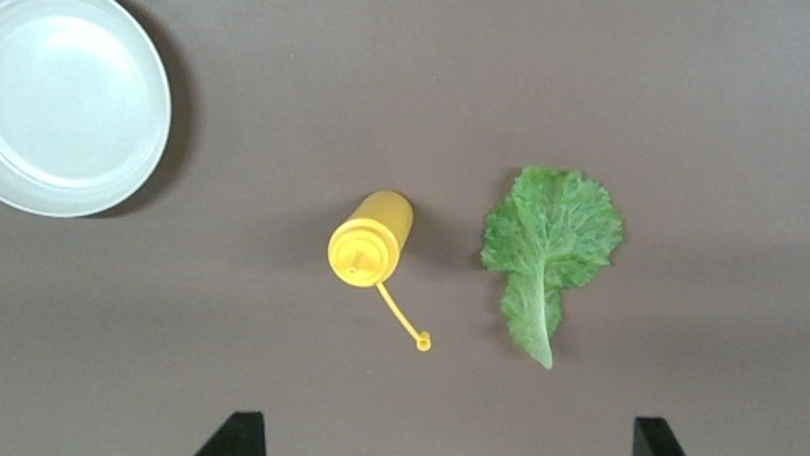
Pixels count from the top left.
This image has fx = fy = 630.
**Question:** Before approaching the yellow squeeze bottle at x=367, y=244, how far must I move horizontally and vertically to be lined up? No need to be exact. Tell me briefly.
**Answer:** That's 3 inches to the left and 0 inches up.

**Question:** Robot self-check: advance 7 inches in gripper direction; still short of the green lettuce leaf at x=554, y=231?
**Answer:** Yep

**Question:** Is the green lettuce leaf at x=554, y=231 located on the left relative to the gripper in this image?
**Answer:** Nope

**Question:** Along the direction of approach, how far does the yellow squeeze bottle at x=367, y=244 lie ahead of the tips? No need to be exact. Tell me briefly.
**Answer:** Roughly 10 inches ahead of the tips.

